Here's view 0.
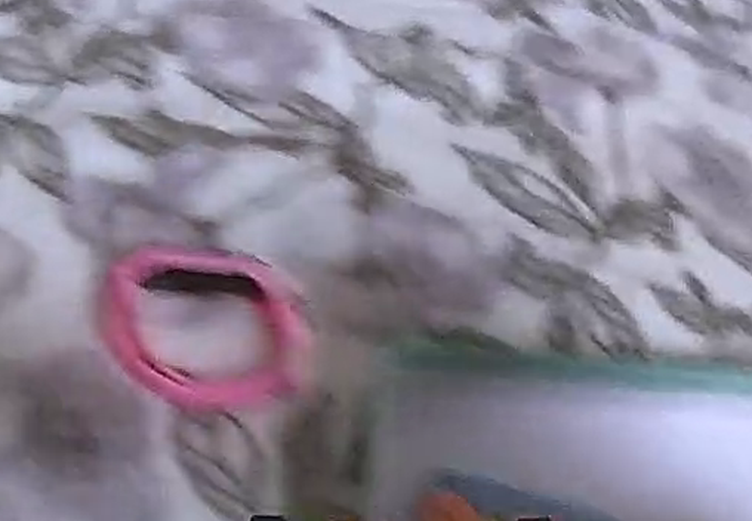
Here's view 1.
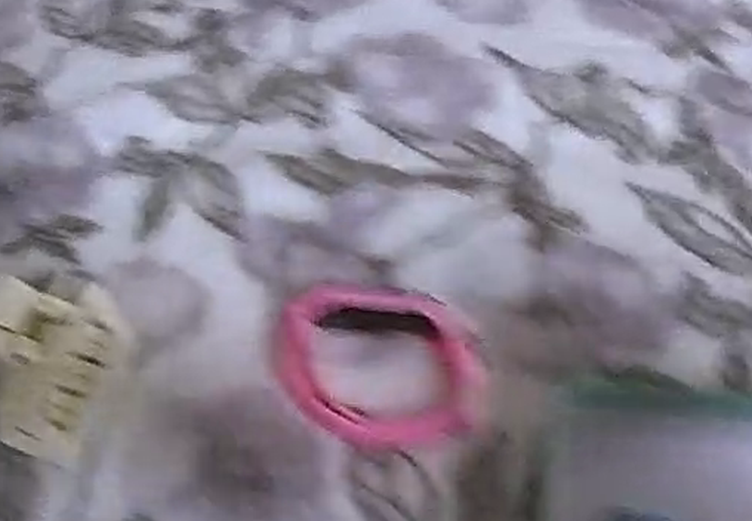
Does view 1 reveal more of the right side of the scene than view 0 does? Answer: No
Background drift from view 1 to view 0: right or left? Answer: Left
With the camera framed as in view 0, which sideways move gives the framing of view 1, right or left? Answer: Left
